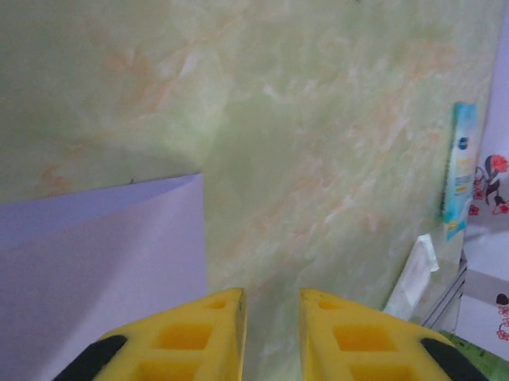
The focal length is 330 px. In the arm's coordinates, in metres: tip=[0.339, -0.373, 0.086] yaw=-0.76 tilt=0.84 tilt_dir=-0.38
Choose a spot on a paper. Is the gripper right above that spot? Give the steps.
Paper: pixel (95, 260)
Going straight down, the gripper lands at: (159, 223)
Error right in the image ≈ -0.028 m
Error up in the image ≈ -0.007 m
Image right, in the arm's axes = (cos(yaw), sin(yaw)) = (cos(-0.76), sin(-0.76)) = (0.725, -0.689)
Image up, in the arm's axes = (-sin(yaw), cos(yaw)) = (0.689, 0.725)
Move = error right · image right + error up · image up = -0.028 · (0.725, -0.689) + (-0.007) · (0.689, 0.725) = (-0.025, 0.014) m
New position = tip + move = (0.339, -0.373) + (-0.025, 0.014) = (0.314, -0.359) m
Distance to move = √((-0.025)² + 0.014²) = 0.029 m
Lined up (within 0.02 m)? 0.029 ≥ 0.02, so no
